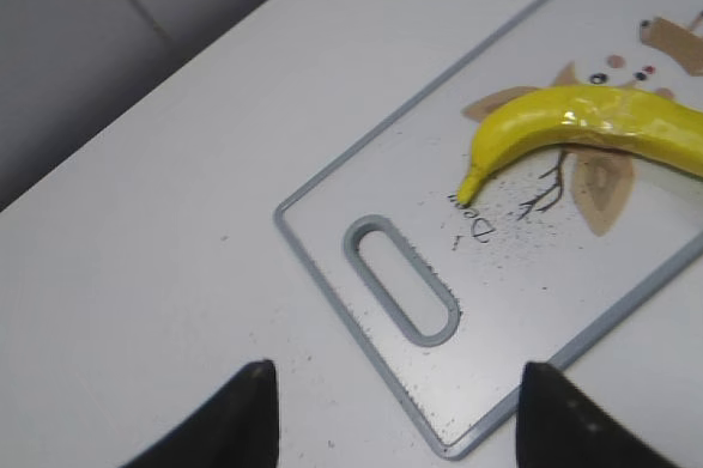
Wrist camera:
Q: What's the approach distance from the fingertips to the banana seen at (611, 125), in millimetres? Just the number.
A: 271
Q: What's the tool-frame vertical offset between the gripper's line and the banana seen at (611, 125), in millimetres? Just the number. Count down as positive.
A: -17
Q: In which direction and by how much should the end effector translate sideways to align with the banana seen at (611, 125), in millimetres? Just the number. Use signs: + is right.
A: +136
